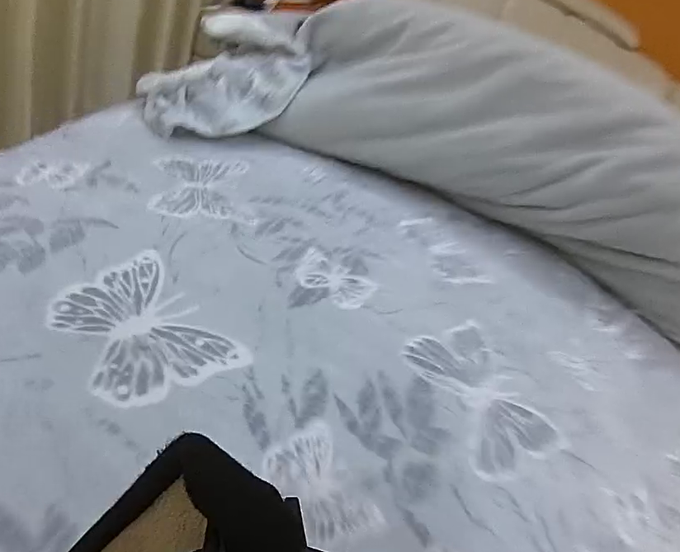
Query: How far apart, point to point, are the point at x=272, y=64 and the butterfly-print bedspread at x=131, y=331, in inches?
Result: Approx. 16.2 inches.
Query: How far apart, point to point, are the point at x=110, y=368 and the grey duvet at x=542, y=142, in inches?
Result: Approx. 20.3 inches.
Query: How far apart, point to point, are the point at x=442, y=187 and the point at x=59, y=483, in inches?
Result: Approx. 20.6 inches.
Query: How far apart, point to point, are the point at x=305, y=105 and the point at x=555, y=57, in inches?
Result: Approx. 12.8 inches.
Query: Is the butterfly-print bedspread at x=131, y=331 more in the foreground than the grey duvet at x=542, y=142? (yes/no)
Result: Yes.
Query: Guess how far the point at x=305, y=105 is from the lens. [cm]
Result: Approx. 58.5 centimetres.
